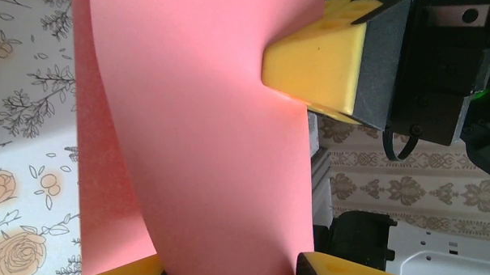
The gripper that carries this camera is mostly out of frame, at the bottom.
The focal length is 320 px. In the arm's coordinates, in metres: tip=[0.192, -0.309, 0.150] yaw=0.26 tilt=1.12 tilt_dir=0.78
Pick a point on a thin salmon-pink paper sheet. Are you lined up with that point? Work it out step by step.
Thin salmon-pink paper sheet: pixel (249, 217)
Spot straight below the gripper: (9, 222)
Offset right in the image ≈ 0.002 m
Offset up in the image ≈ 0.015 m
Image right, in the arm's axes = (cos(yaw), sin(yaw)) = (cos(0.26), sin(0.26)) = (0.966, 0.257)
Image up, in the arm's axes = (-sin(yaw), cos(yaw)) = (-0.257, 0.966)
Move = offset right × image right + offset up × image up = 0.002 × (0.966, 0.257) + 0.015 × (-0.257, 0.966) = (-0.002, 0.015) m
Goal = tip + move = (0.192, -0.309) + (-0.002, 0.015) = (0.190, -0.294) m
Distance to move = √((-0.002)² + 0.015²) = 0.015 m
Lined up (within 0.02 m)? 0.015 < 0.02, so yes
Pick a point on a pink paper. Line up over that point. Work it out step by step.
Pink paper: pixel (105, 196)
Spot straight below the gripper: (9, 222)
Offset right in the image ≈ -0.015 m, ignoring height (the point only appears right of the landing spot because of the viewpoint)
Offset up in the image ≈ 0.021 m
Image right, in the arm's axes = (cos(yaw), sin(yaw)) = (cos(0.26), sin(0.26)) = (0.966, 0.257)
Image up, in the arm's axes = (-sin(yaw), cos(yaw)) = (-0.257, 0.966)
Move = offset right × image right + offset up × image up = -0.015 × (0.966, 0.257) + 0.021 × (-0.257, 0.966) = (-0.020, 0.016) m
Goal = tip + move = (0.192, -0.309) + (-0.020, 0.016) = (0.172, -0.293) m
Distance to move = √((-0.020)² + 0.016²) = 0.026 m
Lined up to begin with (within 0.02 m)? 0.026 ≥ 0.02, so no
